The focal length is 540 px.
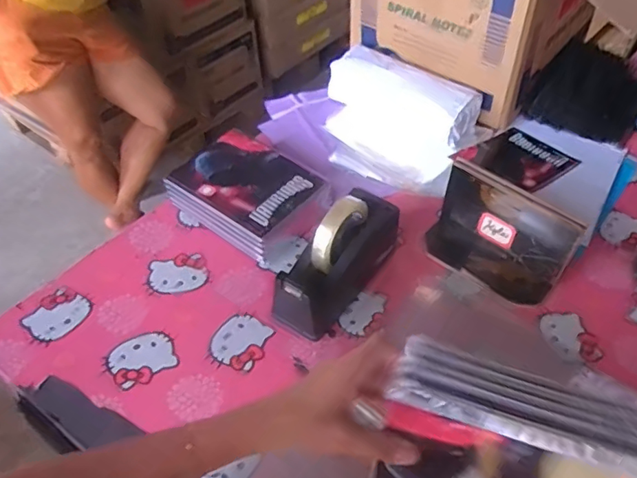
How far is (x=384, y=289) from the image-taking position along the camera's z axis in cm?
77.2

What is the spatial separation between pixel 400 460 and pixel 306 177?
0.533 metres

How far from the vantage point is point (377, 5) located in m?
1.026

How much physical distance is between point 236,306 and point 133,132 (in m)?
1.221

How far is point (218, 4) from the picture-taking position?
2301 mm

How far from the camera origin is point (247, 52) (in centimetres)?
250.5

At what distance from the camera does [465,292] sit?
757 mm

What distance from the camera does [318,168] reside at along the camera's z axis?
91.5 cm

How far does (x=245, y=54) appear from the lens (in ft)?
8.211

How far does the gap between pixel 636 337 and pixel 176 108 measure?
6.924 feet

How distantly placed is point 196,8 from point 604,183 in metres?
1.799

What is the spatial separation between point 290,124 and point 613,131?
598 millimetres

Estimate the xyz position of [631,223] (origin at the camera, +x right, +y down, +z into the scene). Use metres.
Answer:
(0.511, -0.024, 0.848)

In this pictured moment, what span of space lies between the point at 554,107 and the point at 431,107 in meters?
0.228

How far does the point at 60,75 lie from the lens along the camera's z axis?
63.52 inches

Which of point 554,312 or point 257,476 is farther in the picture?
point 554,312

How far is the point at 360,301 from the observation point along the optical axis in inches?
29.56

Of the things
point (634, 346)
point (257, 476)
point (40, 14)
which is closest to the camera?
point (257, 476)

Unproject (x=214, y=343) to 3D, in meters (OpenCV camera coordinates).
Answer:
(-0.134, 0.139, 0.713)

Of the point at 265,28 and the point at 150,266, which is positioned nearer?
the point at 150,266

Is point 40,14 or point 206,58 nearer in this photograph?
point 40,14

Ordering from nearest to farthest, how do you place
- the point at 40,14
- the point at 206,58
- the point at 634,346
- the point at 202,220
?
the point at 634,346
the point at 202,220
the point at 40,14
the point at 206,58

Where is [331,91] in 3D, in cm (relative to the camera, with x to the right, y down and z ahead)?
(2.9, -27.4, 106.4)
